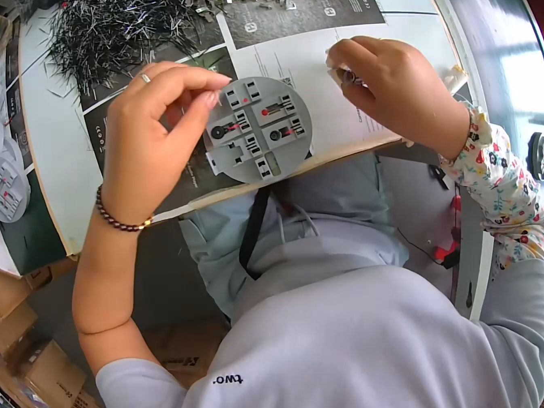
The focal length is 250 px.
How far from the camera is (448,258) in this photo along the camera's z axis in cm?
62.5

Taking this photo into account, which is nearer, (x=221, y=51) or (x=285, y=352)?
(x=285, y=352)

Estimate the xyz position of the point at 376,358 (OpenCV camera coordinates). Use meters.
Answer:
(0.078, 0.115, 0.148)

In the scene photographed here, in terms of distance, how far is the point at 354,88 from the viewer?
0.19 m

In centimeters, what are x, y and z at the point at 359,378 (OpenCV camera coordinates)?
(6.4, 12.6, 13.9)

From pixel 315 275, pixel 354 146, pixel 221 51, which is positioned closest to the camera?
pixel 221 51

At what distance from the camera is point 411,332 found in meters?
0.15

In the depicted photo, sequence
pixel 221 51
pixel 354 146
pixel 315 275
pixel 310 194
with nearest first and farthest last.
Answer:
pixel 221 51 → pixel 354 146 → pixel 315 275 → pixel 310 194

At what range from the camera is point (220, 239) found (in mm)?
411

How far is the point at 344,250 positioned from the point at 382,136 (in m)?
0.17

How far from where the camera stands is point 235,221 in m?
0.40

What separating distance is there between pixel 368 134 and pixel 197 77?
18.5 cm

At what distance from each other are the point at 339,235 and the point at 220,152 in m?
0.23

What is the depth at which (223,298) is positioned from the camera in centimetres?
42.2

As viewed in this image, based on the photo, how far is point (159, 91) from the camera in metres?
0.13

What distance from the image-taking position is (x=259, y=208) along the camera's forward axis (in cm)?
43.5

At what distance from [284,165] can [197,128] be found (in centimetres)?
9.9

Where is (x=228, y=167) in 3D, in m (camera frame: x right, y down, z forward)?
(-0.042, -0.035, 0.234)

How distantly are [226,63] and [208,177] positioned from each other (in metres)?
0.12

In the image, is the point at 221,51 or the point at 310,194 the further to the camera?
the point at 310,194

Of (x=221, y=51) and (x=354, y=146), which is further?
(x=354, y=146)

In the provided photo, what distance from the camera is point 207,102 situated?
0.561 ft

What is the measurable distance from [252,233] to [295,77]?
26.0 centimetres
